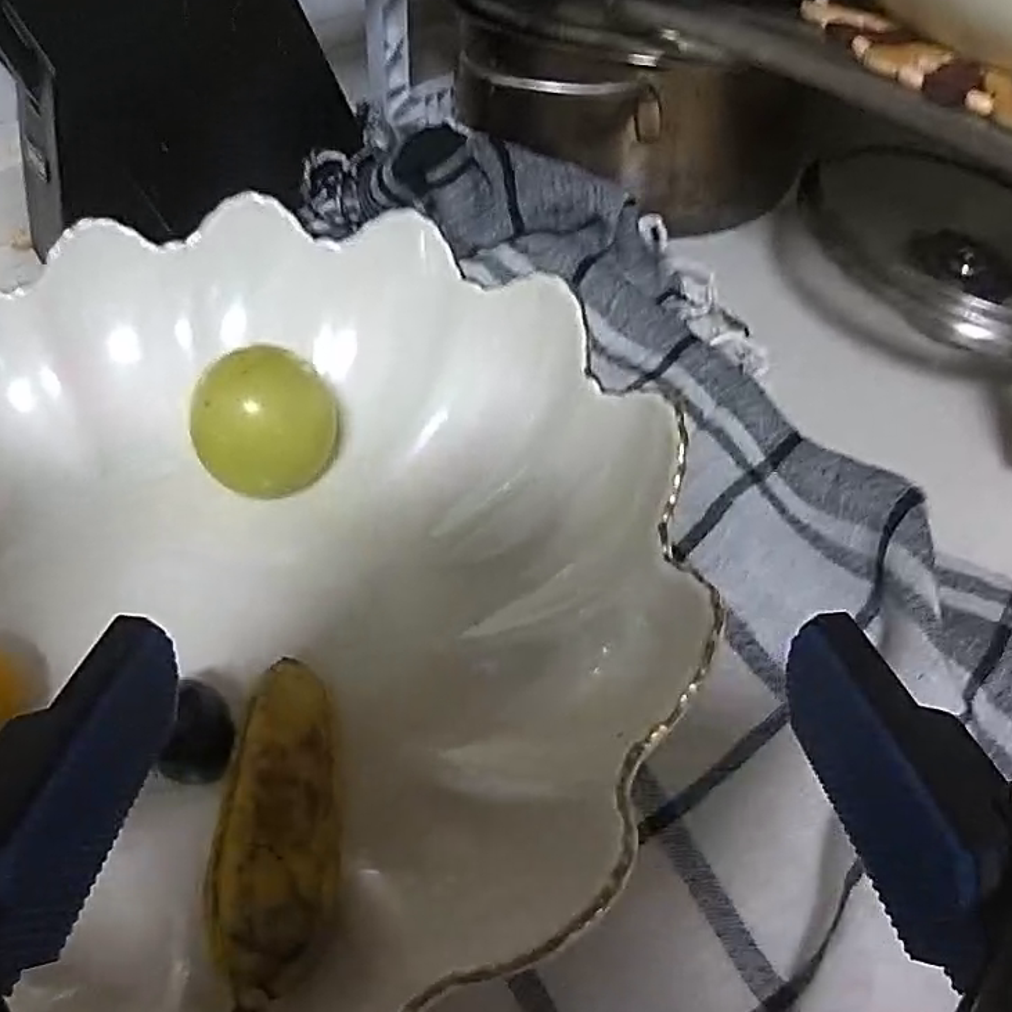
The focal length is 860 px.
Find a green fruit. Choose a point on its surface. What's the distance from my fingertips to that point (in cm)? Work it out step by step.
Where the fingertips would meet: at (487, 620), depth ≈ 12.9 cm
Green fruit: at (265, 418), depth ≈ 25.9 cm
Ahead = object depth - fingertip depth = 25.9 - 12.9 = 13.0 cm
Right of the fingertips ≈ -6.8 cm
Down from the fingertips ≈ -2.6 cm
Straight-line distance = √(ahead² + right² + down²) = √(13.0² + (-6.8)² + (-2.6)²) = 14.9 cm
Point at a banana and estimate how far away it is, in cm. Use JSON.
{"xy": [276, 834], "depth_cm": 16.7}
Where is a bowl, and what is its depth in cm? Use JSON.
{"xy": [497, 374], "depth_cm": 27.3}
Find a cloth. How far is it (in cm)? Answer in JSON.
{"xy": [816, 515], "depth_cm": 27.6}
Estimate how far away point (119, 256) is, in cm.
29.6
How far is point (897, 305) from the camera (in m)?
0.307
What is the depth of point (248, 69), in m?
0.352
